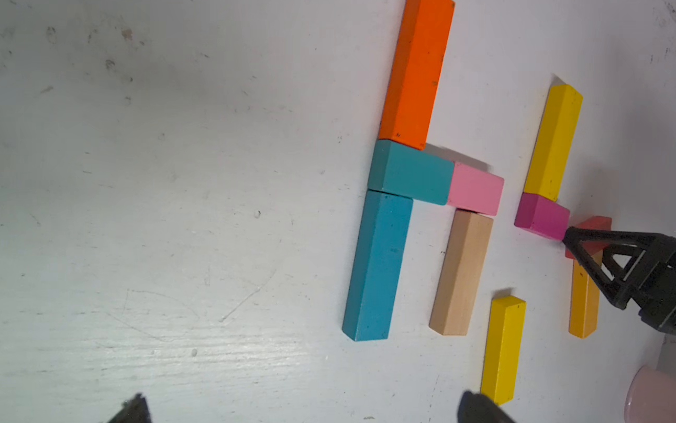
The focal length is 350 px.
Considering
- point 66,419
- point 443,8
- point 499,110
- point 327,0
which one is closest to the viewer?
point 66,419

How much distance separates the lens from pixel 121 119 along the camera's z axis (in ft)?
0.485

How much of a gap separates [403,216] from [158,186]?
0.477 feet

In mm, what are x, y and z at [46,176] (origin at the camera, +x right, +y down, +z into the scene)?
(-120, -13, 136)

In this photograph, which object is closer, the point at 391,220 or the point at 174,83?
the point at 174,83

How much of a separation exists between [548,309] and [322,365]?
27.0cm

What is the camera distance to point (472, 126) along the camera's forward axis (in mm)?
273

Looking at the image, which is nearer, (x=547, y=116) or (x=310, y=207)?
(x=310, y=207)

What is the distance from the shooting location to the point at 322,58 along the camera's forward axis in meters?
0.197

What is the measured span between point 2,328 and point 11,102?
8.6cm

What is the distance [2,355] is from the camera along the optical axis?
13.6 cm

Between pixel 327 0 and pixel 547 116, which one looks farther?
pixel 547 116

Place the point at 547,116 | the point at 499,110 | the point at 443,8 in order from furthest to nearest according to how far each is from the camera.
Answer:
the point at 547,116, the point at 499,110, the point at 443,8

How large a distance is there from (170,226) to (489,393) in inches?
12.13

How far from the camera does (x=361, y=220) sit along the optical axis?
0.228m

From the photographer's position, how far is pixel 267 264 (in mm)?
196

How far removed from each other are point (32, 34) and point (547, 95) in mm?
357

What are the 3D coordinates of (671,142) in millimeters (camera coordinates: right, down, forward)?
(430, -83, 491)

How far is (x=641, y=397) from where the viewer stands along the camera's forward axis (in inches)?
20.94

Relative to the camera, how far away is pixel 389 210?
0.736ft

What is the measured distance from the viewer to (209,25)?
0.162m

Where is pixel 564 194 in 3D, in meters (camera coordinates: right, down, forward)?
(0.220, -0.015, 0.363)

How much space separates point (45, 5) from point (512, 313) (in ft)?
1.193
